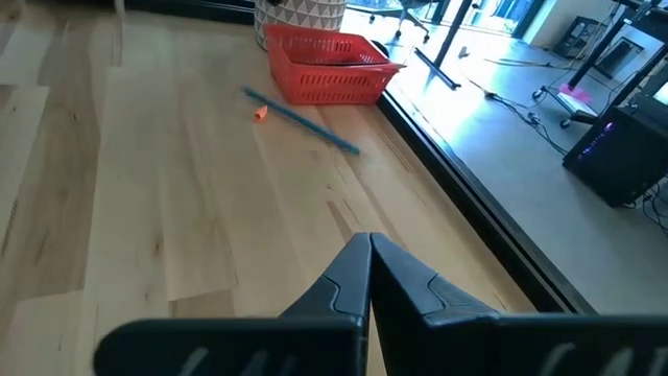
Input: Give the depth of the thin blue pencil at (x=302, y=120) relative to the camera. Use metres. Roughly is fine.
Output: 0.39 m.
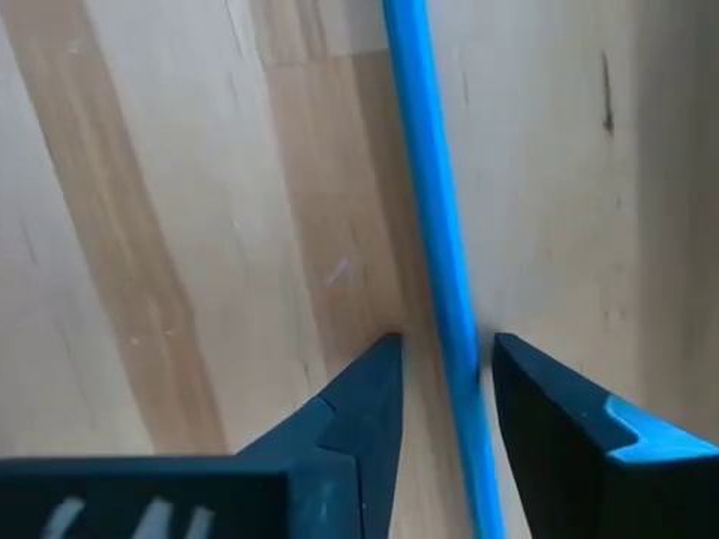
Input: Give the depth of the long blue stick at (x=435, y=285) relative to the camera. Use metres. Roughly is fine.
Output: 0.10 m.
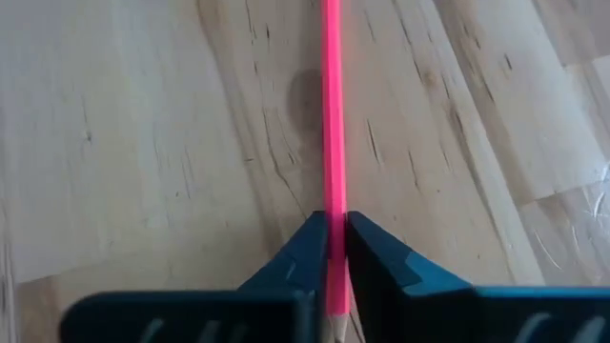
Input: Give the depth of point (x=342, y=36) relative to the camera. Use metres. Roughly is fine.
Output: 0.11 m.
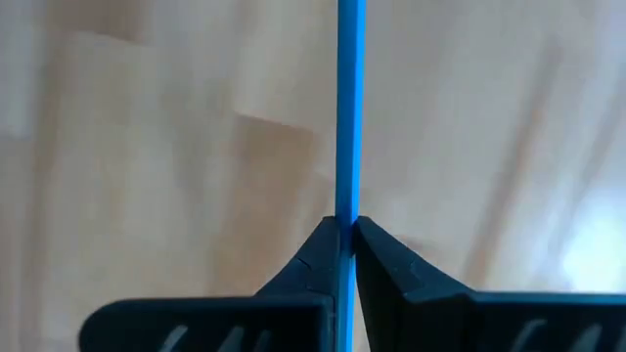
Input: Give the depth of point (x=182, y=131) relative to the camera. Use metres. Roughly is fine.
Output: 0.14 m.
